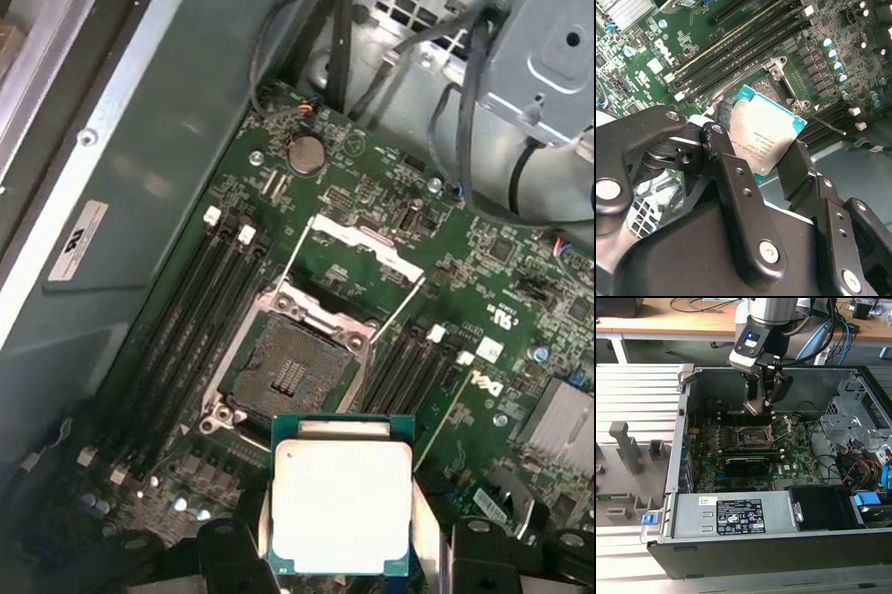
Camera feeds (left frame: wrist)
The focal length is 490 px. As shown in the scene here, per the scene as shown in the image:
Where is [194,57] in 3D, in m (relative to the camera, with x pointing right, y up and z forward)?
(-0.037, 0.087, 0.180)

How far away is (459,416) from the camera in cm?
28.4

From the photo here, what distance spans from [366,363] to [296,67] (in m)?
0.178

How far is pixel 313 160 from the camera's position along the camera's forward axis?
0.271 meters

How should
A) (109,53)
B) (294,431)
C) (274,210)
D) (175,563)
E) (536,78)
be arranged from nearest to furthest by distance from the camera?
(175,563) < (109,53) < (294,431) < (536,78) < (274,210)

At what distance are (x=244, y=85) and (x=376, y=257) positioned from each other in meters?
0.116

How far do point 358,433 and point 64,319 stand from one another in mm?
122

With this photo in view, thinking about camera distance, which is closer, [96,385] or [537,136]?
[537,136]

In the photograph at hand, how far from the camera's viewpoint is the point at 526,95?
0.193 metres

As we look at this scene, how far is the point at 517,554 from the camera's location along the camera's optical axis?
0.330 feet

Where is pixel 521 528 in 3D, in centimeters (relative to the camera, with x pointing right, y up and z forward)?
(10.2, -10.5, 21.4)

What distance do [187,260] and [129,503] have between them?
14.7cm

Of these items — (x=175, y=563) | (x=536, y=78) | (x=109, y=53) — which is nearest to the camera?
(x=175, y=563)

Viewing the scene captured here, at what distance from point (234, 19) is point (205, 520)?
0.257 metres

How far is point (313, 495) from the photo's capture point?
0.144 metres

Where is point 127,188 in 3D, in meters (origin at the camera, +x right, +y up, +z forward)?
(-0.063, 0.040, 0.185)

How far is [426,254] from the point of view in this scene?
0.918 ft

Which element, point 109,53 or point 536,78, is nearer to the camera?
point 109,53

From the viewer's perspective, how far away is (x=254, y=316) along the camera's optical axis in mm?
280

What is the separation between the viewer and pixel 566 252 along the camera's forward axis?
279 millimetres

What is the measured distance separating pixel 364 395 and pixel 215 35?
0.642 feet

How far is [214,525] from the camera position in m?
0.105
